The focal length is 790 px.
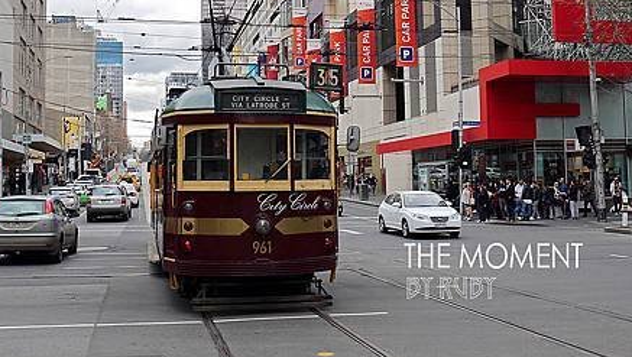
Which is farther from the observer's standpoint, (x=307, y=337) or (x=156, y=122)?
(x=156, y=122)

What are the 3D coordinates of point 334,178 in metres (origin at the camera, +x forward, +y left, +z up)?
(11.36, -0.27, 0.00)

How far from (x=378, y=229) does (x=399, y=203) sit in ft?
13.3

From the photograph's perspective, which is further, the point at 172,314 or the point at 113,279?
the point at 113,279

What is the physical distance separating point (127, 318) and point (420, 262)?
9.05 meters

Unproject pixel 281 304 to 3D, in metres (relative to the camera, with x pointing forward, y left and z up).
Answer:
(11.30, 0.49, -1.79)

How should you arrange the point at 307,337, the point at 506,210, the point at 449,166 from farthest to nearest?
the point at 449,166 > the point at 506,210 > the point at 307,337

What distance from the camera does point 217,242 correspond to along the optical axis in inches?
416

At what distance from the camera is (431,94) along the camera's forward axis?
48.4 metres

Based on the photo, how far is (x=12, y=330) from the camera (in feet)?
32.4

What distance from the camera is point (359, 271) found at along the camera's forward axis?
16.6 metres

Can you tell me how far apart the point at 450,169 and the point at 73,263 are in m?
29.8

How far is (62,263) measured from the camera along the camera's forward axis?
18538mm

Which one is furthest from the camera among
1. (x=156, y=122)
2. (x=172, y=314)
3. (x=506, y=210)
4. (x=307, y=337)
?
(x=506, y=210)

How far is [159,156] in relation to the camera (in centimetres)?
1280

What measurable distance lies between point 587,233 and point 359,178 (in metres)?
37.3

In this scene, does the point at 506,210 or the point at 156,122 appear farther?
the point at 506,210

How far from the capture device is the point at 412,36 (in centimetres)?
4343

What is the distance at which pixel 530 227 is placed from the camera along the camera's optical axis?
30.8m

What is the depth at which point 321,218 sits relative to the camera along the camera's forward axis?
1111 centimetres

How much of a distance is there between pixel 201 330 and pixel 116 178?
6975 cm

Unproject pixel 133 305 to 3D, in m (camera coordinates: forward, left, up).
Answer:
(11.94, 2.74, -1.91)

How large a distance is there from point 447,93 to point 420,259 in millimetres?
27457
